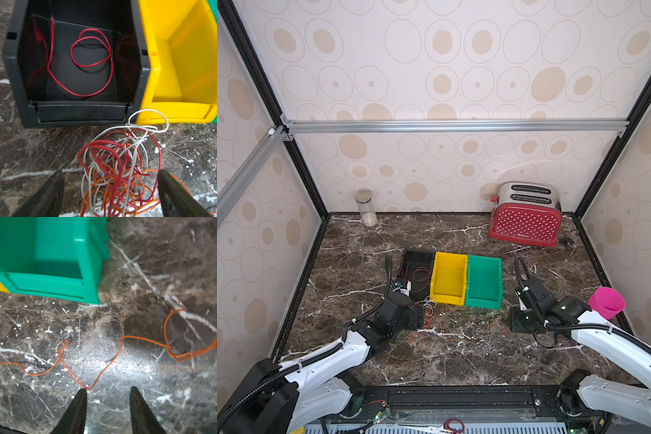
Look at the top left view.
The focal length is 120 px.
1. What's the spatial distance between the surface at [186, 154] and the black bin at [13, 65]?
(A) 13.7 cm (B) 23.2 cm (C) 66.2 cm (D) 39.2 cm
B
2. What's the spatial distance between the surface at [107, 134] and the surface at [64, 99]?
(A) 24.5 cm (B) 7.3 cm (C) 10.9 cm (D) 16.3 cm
B
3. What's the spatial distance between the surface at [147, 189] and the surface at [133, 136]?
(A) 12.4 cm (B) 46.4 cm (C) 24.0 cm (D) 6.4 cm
D
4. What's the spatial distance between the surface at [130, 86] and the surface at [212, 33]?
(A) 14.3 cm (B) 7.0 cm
A
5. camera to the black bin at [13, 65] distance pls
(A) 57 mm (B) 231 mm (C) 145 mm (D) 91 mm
D
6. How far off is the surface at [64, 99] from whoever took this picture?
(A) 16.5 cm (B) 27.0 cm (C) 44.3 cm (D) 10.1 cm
A
